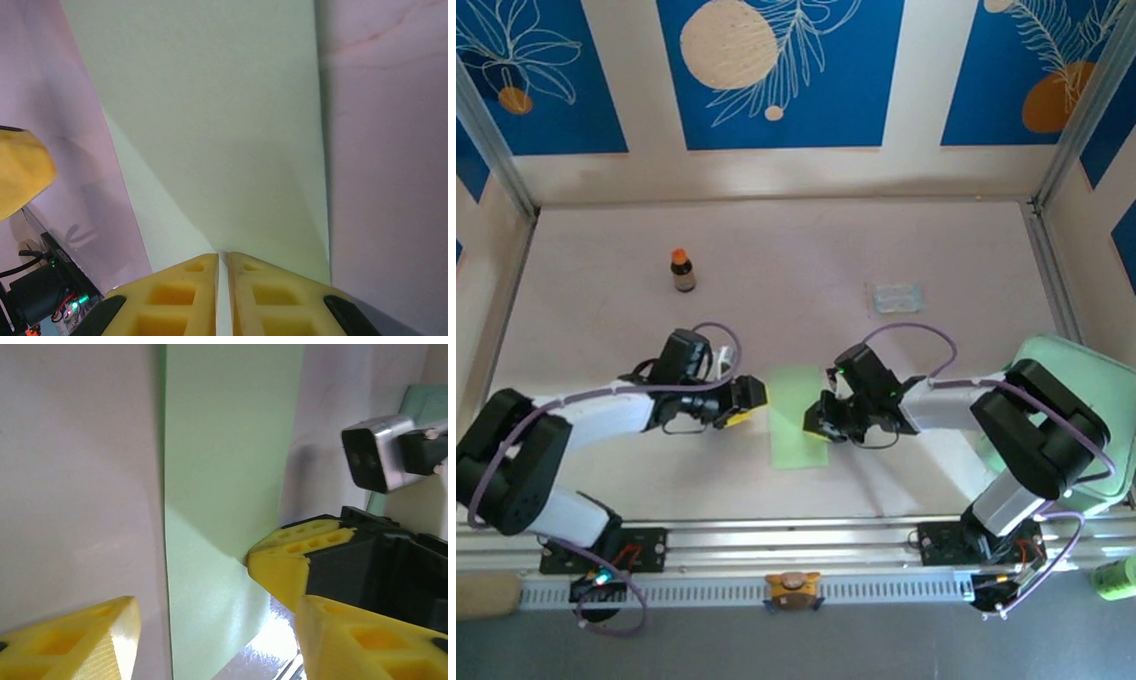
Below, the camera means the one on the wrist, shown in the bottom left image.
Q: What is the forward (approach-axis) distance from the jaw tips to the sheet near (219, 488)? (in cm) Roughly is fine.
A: approximately 7 cm
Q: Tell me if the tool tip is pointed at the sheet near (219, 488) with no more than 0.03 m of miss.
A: yes
